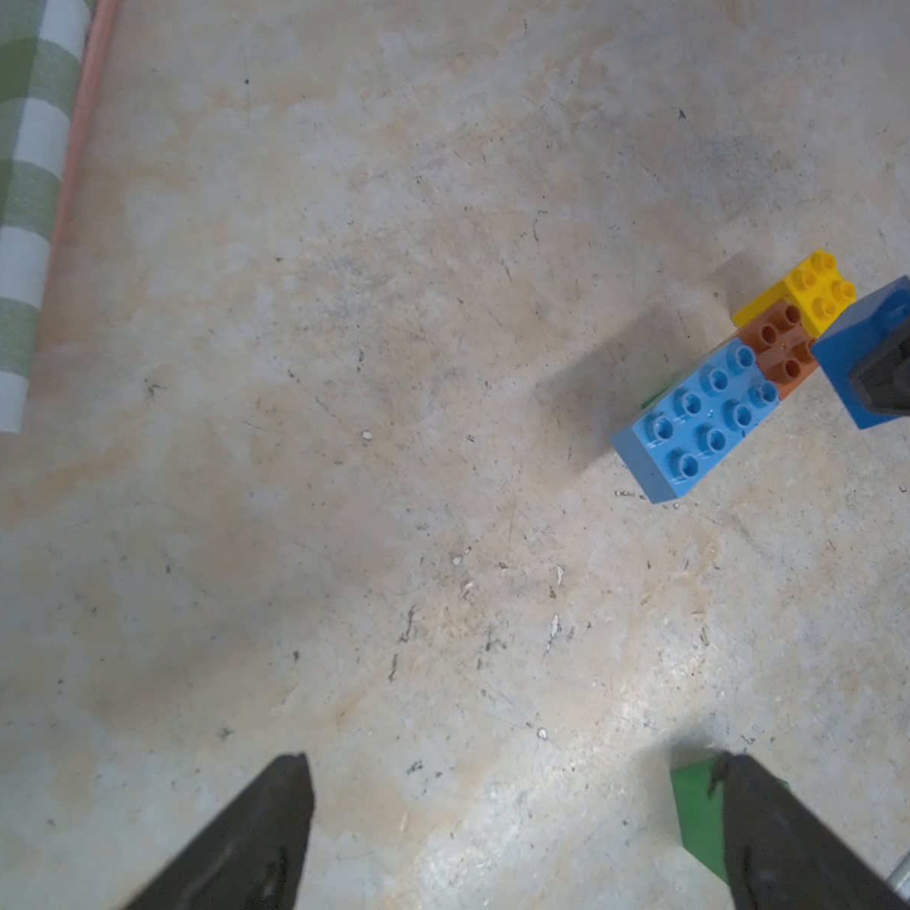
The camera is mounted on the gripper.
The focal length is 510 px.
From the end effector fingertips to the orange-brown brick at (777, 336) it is 19 cm.
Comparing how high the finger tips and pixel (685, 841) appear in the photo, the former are higher.
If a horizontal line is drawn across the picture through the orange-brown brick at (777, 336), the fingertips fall below it.
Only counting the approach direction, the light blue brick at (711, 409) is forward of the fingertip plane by 12 cm.
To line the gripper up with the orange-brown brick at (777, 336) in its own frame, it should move 11 cm right and 4 cm up.
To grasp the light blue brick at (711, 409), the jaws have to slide right.
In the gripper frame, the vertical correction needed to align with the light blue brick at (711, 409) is 2 cm up.
